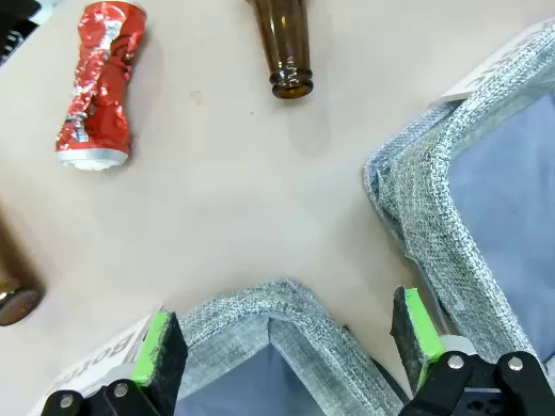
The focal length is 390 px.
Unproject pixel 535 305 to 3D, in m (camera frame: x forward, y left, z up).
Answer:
(0.219, -0.177, -0.067)

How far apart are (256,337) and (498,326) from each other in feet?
0.50

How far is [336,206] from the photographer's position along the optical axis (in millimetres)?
250

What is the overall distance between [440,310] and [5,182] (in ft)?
1.19

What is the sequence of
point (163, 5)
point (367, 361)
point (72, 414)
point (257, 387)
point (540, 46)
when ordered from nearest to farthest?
point (72, 414), point (540, 46), point (367, 361), point (257, 387), point (163, 5)

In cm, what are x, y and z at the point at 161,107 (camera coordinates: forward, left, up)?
(27.1, 8.5, 7.5)

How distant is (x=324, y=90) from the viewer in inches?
10.13

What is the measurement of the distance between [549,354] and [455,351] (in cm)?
19.5

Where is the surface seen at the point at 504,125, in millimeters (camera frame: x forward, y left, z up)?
(235, -159, 58)

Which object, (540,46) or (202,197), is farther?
(202,197)

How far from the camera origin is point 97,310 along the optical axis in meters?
0.26

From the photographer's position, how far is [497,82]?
0.424 feet

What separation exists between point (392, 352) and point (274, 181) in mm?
138

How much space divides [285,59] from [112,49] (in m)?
0.12

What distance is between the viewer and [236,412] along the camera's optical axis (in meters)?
0.24

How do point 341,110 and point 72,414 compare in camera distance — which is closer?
point 72,414

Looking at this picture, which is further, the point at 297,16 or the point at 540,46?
the point at 297,16

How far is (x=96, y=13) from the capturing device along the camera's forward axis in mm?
233

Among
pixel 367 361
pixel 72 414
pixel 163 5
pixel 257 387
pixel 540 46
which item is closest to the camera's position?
pixel 72 414

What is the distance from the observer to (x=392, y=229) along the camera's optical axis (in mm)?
237

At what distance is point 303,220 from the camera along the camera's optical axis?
25.2 cm

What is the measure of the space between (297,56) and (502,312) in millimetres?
181

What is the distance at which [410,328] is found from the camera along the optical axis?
4.56 inches
